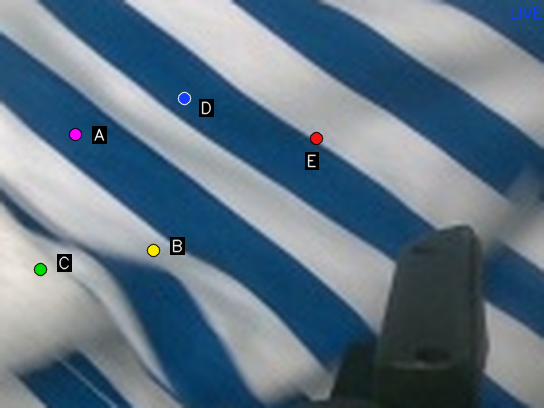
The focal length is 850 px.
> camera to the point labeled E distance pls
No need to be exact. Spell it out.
Fifteen centimetres
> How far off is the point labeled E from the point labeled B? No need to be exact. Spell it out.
Three centimetres
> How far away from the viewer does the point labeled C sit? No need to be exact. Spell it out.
Fourteen centimetres
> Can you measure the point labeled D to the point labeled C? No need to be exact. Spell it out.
Four centimetres
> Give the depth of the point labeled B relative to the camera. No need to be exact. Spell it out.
Fourteen centimetres
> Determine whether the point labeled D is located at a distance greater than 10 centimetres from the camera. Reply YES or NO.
YES
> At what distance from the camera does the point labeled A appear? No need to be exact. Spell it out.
Sixteen centimetres
